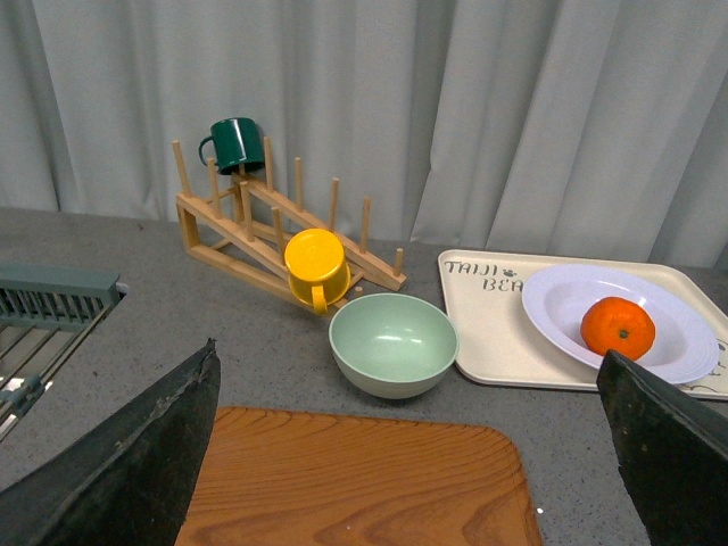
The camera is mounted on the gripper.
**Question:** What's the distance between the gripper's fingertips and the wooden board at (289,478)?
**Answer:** 32.6 centimetres

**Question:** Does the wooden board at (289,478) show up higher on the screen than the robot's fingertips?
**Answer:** no

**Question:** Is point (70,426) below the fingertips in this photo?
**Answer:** yes

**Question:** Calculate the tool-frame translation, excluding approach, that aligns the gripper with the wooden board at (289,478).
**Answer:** left 7.2 centimetres; down 27.0 centimetres

